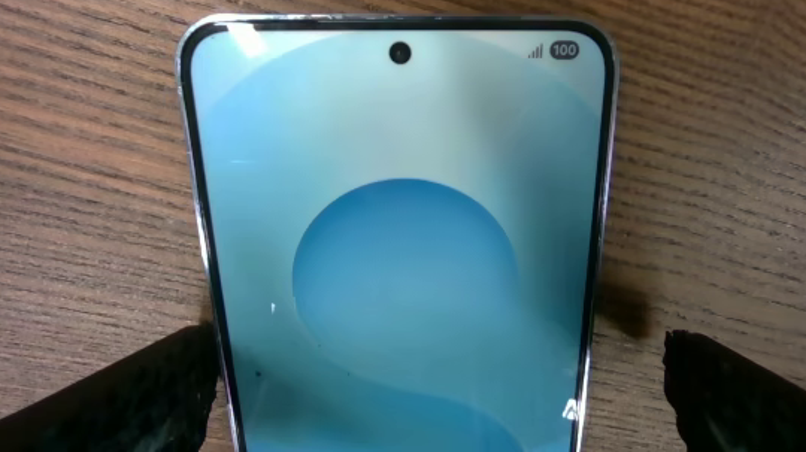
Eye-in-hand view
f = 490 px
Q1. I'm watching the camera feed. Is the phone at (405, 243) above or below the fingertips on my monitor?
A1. above

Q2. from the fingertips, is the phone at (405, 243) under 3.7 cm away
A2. yes

